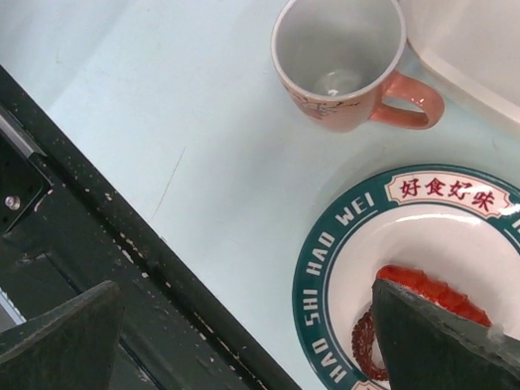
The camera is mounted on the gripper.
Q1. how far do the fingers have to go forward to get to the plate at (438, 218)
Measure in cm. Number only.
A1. 14

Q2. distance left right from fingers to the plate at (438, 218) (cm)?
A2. right 15

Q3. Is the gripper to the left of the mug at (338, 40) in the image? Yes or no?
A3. yes

